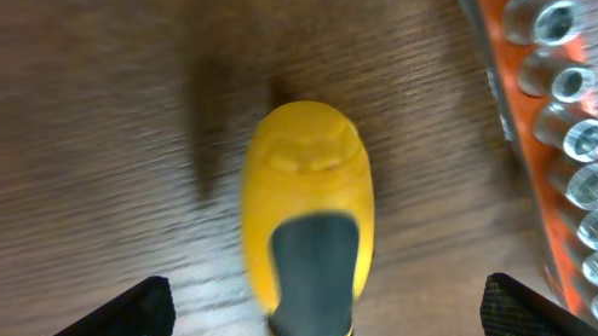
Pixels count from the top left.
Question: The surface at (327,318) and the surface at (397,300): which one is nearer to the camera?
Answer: surface at (327,318)

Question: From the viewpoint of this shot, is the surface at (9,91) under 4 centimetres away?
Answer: No

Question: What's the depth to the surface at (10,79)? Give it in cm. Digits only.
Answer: 9.6

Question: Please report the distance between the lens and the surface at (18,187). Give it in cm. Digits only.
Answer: 11.1

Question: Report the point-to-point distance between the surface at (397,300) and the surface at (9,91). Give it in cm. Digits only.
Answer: 12.1

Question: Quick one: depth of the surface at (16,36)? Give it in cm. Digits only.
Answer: 9.1

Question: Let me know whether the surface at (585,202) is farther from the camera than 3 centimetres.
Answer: Yes

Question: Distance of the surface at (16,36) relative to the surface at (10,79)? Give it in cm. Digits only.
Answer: 1.1

